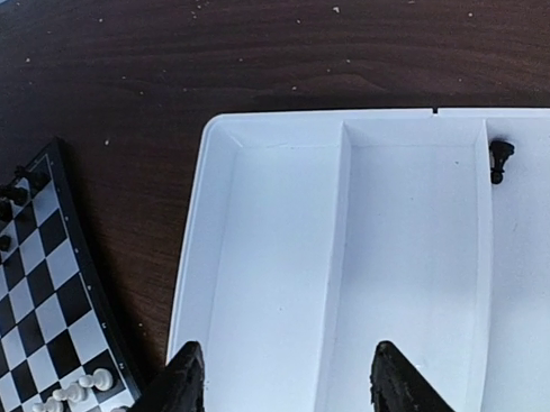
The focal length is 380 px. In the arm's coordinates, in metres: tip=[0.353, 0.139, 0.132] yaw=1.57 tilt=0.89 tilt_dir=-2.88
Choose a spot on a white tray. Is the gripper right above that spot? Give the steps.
White tray: at (254, 263)
Going straight down, the gripper lands at: (353, 341)
Offset right in the image ≈ -0.058 m
Offset up in the image ≈ 0.050 m
Image right, in the arm's axes = (cos(yaw), sin(yaw)) = (cos(1.57), sin(1.57)) = (0.001, 1.000)
Image up, in the arm's axes = (-sin(yaw), cos(yaw)) = (-1.000, 0.001)
Move = offset right · image right + offset up · image up = -0.058 · (0.001, 1.000) + 0.050 · (-1.000, 0.001) = (-0.050, -0.058) m
New position = tip + move = (0.353, 0.139) + (-0.050, -0.058) = (0.303, 0.081) m
Length of the move = √((-0.050)² + (-0.058)²) = 0.077 m
Lined up (within 0.02 m)? 0.077 ≥ 0.02, so no
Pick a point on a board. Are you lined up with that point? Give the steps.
Board: at (25, 274)
Going straight down, the gripper lands at: (353, 341)
Offset right in the image ≈ -0.269 m
Offset up in the image ≈ 0.036 m
Image right, in the arm's axes = (cos(yaw), sin(yaw)) = (cos(1.57), sin(1.57)) = (0.001, 1.000)
Image up, in the arm's axes = (-sin(yaw), cos(yaw)) = (-1.000, 0.001)
Move = offset right · image right + offset up · image up = -0.269 · (0.001, 1.000) + 0.036 · (-1.000, 0.001) = (-0.036, -0.269) m
New position = tip + move = (0.353, 0.139) + (-0.036, -0.269) = (0.317, -0.130) m
Length of the move = √((-0.036)² + (-0.269)²) = 0.271 m
Lined up (within 0.02 m)? 0.271 ≥ 0.02, so no
